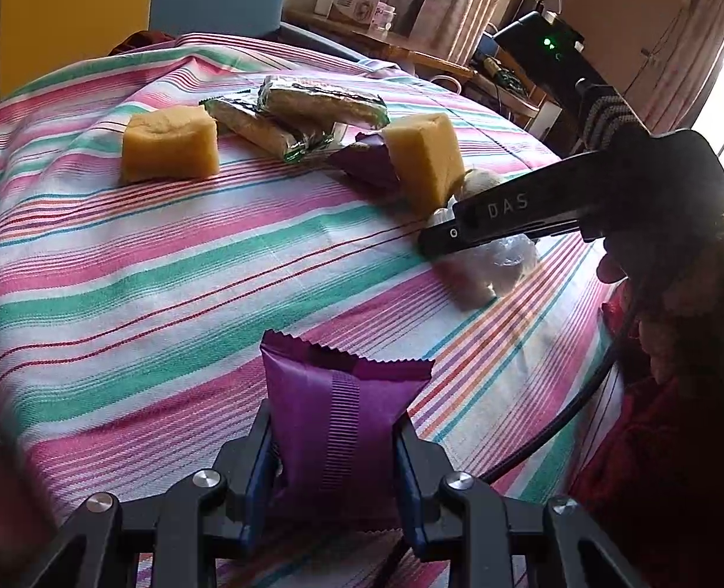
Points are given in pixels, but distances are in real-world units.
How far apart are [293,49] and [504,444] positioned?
0.551 metres

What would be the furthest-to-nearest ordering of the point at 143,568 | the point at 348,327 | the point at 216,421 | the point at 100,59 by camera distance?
the point at 100,59 > the point at 348,327 > the point at 216,421 > the point at 143,568

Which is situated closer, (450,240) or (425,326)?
(425,326)

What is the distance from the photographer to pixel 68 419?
8.3 centimetres

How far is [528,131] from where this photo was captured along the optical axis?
1898mm

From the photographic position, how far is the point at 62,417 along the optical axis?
0.082 metres

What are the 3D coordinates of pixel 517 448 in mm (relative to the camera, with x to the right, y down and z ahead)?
(72, 69, 144)

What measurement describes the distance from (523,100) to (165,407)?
1.927m

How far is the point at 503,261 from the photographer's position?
7.73 inches

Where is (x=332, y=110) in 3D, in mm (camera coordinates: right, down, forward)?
(-20, -138, 246)

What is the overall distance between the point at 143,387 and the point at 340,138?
0.835 feet

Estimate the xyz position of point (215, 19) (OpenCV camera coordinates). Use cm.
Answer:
(-33.7, -68.3, 64.4)

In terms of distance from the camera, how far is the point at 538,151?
23.34 inches

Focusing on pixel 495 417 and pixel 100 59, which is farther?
pixel 100 59

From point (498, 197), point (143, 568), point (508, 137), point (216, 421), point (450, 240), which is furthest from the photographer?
point (508, 137)

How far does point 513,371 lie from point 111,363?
18.4 centimetres

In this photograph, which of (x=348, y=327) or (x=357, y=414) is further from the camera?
(x=348, y=327)

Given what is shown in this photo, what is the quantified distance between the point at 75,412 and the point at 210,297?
74 mm

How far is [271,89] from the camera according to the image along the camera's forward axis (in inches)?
8.85

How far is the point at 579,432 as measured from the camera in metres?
0.163

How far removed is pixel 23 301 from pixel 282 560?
137 mm

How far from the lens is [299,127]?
0.247 meters

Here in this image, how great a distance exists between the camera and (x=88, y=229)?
140 millimetres
